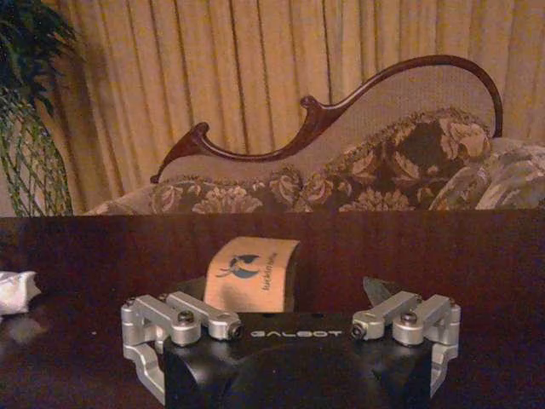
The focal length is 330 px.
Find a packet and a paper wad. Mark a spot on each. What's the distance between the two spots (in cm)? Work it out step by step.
Packet: pixel (253, 274), depth ≈ 23.4 cm
Paper wad: pixel (15, 292), depth ≈ 29.1 cm
Gap in the image plane ≈ 21.4 cm
Depth gap = 29.1 - 23.4 = 5.7 cm
Total distance = √(gap in the image plane² + depth gap²) = √(21.4² + 5.7²) = 22.1 cm
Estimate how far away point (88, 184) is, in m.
2.624
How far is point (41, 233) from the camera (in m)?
0.499
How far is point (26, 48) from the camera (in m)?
1.698
